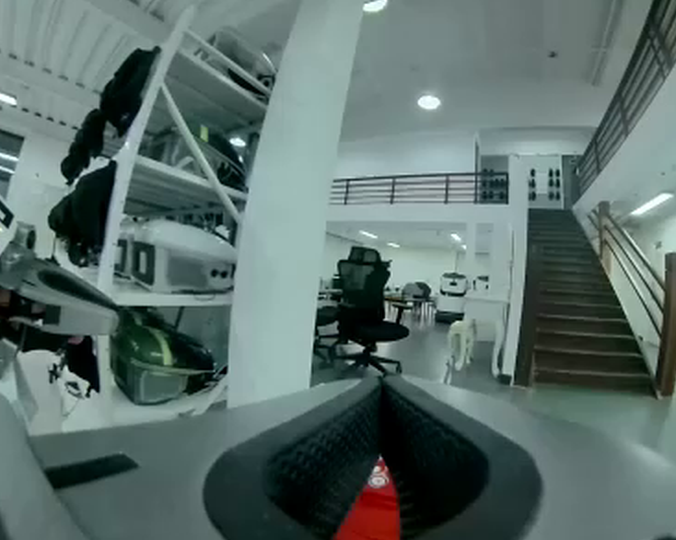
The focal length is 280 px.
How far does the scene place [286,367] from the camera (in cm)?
101.8

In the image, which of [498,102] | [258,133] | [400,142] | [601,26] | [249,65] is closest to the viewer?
[249,65]

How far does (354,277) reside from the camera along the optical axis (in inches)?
101.51

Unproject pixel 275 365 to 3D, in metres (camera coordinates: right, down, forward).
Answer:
(-0.223, 0.336, 0.968)

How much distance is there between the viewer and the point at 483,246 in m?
6.36

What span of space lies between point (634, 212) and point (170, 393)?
226.40 inches

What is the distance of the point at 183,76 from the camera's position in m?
0.90

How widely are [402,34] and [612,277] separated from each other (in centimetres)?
576.3

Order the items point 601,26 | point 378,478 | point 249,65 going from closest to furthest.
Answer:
point 378,478 < point 249,65 < point 601,26

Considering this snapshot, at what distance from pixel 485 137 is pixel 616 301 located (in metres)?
5.60

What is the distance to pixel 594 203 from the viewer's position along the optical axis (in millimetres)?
3428

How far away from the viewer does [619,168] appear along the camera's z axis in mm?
2390

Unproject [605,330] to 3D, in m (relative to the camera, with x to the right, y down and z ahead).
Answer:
(2.788, 0.743, 2.129)

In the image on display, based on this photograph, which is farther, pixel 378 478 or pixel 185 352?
pixel 185 352

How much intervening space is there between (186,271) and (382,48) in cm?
607.9

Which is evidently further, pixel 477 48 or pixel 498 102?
pixel 498 102

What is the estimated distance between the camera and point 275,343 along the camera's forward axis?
96.2 centimetres

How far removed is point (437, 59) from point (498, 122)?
2111 millimetres

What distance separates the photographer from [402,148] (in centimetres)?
681.7

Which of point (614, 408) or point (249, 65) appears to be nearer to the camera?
point (249, 65)

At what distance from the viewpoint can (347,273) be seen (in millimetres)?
2561

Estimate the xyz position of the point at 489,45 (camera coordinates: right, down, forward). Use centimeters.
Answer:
(287.5, -447.9, 392.4)

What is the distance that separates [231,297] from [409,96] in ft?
23.20
